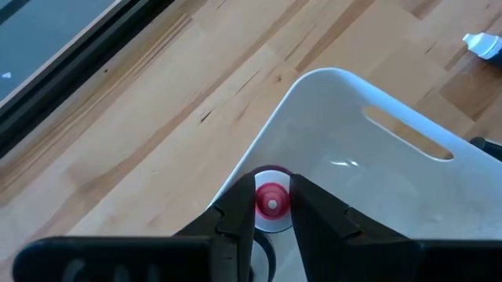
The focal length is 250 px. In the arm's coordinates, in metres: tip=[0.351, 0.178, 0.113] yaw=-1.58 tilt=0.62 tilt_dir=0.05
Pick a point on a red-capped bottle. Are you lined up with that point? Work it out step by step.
Red-capped bottle: at (272, 200)
Where the gripper would land, going straight down: (276, 187)
Offset right in the image ≈ -0.002 m
Offset up in the image ≈ -0.006 m
Image right, in the arm's axes = (cos(yaw), sin(yaw)) = (cos(-1.58), sin(-1.58)) = (-0.009, -1.000)
Image up, in the arm's axes = (-sin(yaw), cos(yaw)) = (1.000, -0.009)
Move = offset right × image right + offset up × image up = -0.002 × (-0.009, -1.000) + (-0.006) × (1.000, -0.009) = (-0.006, 0.002) m
Target = tip + move = (0.351, 0.178) + (-0.006, 0.002) = (0.345, 0.180) m
Distance to move = √((-0.006)² + 0.002²) = 0.006 m
Lined up (within 0.02 m)? 0.006 < 0.02, so yes
